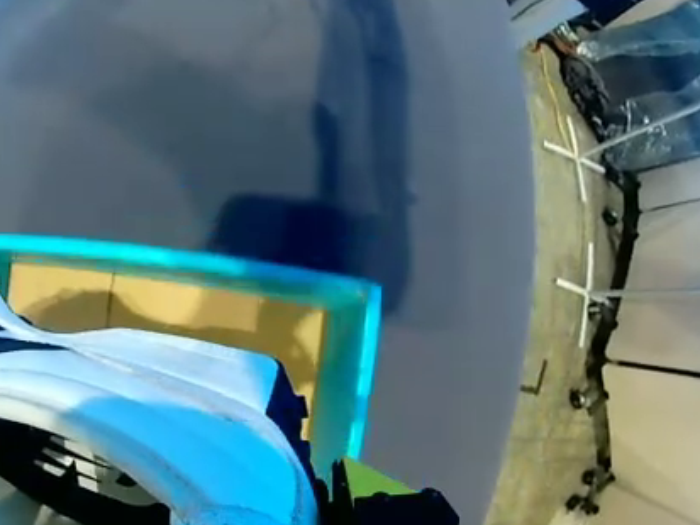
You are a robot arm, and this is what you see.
- Which is the far one, point (477,102) or point (560,258)?
= point (560,258)
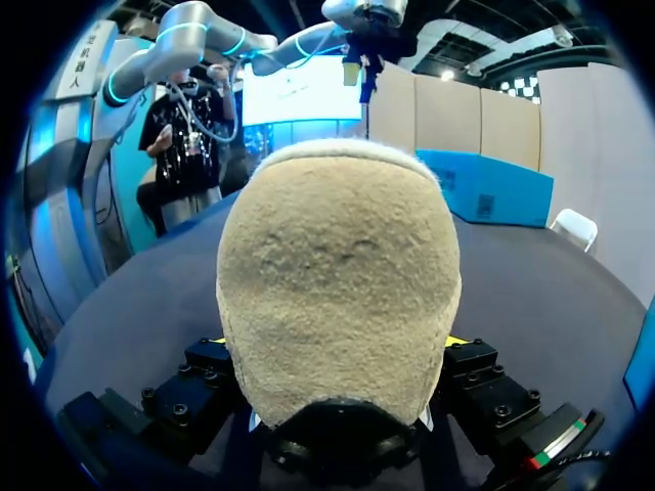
- Which is the far one, point (407,122) or point (284,376)?
= point (407,122)
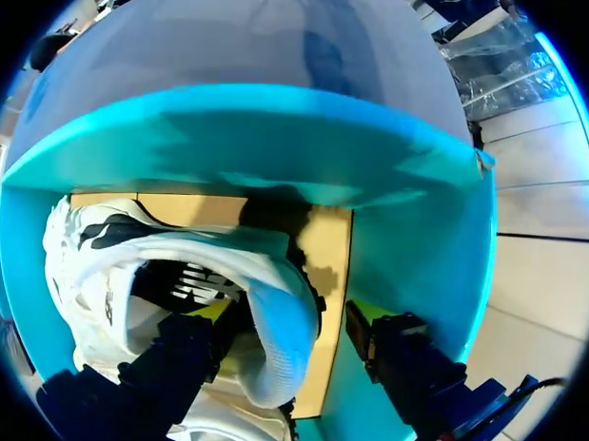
- Which is the far one, point (142,209) or point (420,178)?
= point (142,209)
